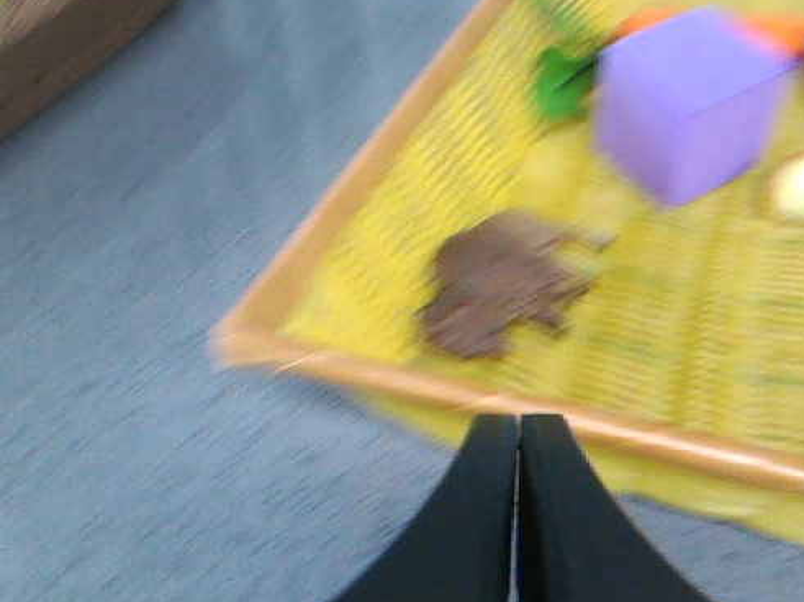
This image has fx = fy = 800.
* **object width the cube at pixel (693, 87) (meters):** 0.090
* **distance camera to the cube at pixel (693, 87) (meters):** 0.346
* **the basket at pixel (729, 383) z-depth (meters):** 0.298
